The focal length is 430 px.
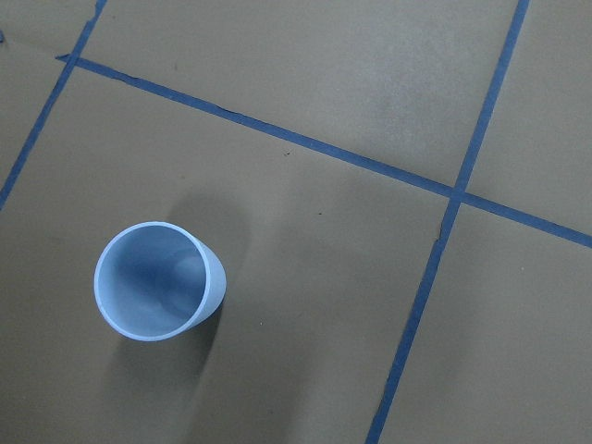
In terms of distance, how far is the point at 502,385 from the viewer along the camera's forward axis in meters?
0.35

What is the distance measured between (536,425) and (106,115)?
1.543 feet

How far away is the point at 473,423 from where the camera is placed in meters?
0.35

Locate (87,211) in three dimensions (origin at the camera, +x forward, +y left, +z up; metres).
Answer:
(0.399, 0.196, 0.009)

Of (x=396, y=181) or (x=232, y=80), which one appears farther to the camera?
(x=232, y=80)

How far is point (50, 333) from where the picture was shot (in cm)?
38.1

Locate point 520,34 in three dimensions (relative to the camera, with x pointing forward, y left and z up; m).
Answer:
(0.406, -0.212, 0.177)

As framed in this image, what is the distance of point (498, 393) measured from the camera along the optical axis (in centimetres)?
35.2

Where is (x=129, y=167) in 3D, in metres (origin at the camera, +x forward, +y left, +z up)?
(0.404, 0.159, 0.050)

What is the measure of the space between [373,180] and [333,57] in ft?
0.42

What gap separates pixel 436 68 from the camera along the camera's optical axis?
1.327 ft

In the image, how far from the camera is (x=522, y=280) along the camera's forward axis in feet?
1.20

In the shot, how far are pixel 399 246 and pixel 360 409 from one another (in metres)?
0.14

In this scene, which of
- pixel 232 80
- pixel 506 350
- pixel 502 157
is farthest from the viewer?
pixel 232 80

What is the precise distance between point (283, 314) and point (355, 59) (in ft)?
0.82

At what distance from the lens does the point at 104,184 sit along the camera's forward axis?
0.40 metres

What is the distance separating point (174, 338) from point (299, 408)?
0.404 feet

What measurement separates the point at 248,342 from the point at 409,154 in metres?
0.22

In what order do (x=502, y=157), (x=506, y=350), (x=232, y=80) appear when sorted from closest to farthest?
(x=506, y=350) < (x=502, y=157) < (x=232, y=80)

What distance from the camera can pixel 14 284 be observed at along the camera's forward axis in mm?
391

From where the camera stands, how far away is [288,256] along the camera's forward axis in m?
0.38

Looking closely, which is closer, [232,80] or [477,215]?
[477,215]

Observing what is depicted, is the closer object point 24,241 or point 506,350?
point 506,350
